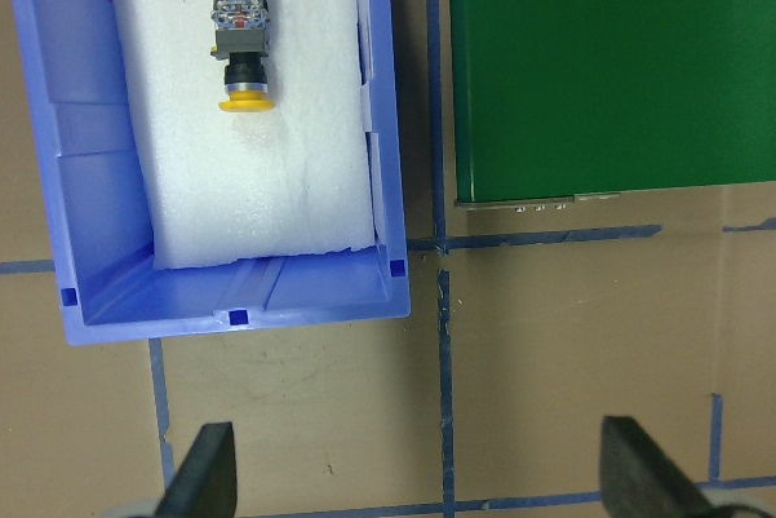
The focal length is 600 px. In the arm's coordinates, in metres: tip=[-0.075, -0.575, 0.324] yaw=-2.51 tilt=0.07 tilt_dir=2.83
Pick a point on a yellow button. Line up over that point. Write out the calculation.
Yellow button: pixel (245, 100)
Going straight down, the gripper lands at: (367, 232)
Offset right in the image ≈ -0.082 m
Offset up in the image ≈ 0.097 m
Image right, in the arm's axes = (cos(yaw), sin(yaw)) = (cos(-2.51), sin(-2.51)) = (-0.807, -0.590)
Image up, in the arm's axes = (-sin(yaw), cos(yaw)) = (0.590, -0.807)
Move = offset right × image right + offset up × image up = -0.082 × (-0.807, -0.590) + 0.097 × (0.590, -0.807) = (0.123, -0.030) m
New position = tip + move = (-0.075, -0.575) + (0.123, -0.030) = (0.048, -0.605) m
Distance to move = √(0.123² + (-0.030)²) = 0.127 m
Already lined up (within 0.02 m)? 0.127 ≥ 0.02, so no
